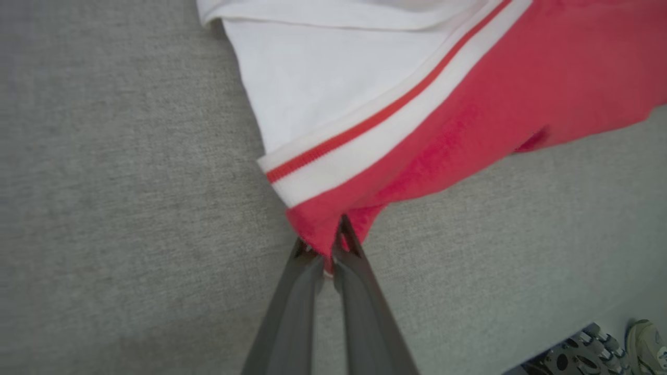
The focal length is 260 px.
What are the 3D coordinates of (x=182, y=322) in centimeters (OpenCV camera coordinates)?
(-5.8, 4.7, 9.4)

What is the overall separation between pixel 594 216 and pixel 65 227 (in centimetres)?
29.5

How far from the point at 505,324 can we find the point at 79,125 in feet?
0.742

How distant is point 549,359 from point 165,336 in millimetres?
499

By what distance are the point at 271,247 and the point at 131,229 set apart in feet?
0.168

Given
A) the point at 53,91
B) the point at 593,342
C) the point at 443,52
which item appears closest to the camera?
the point at 53,91

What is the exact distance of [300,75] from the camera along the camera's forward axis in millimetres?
107

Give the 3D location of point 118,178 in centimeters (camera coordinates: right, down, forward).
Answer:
(-7.9, -0.7, 9.0)

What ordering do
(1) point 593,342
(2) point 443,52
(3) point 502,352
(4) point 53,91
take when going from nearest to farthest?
(4) point 53,91 → (2) point 443,52 → (3) point 502,352 → (1) point 593,342

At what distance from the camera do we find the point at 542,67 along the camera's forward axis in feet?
0.479

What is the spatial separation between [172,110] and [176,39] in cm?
3.0

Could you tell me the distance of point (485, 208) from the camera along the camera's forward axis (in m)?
0.147

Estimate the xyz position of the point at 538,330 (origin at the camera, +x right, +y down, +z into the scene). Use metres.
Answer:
(0.128, 0.084, 0.155)

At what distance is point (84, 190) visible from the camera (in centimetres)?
8.7

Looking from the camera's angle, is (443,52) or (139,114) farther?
(443,52)

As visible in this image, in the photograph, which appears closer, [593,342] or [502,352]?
[502,352]

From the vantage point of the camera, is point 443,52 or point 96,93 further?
point 443,52

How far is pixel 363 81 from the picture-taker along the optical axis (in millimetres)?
111

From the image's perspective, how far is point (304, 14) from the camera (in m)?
0.106

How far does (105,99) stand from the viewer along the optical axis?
0.091 meters

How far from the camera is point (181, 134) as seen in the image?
0.098 metres

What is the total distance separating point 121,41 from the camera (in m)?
0.095

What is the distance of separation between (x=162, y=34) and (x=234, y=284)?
105mm
